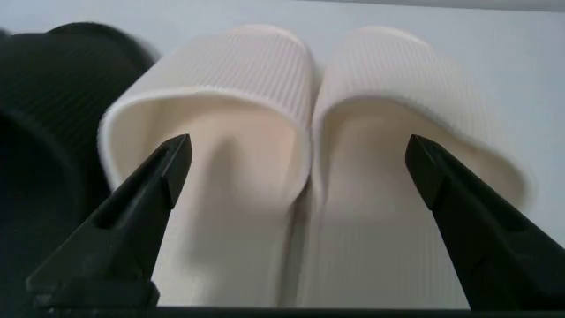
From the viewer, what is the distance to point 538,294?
62 millimetres

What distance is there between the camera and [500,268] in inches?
2.85

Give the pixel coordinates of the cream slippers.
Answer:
(256, 97)
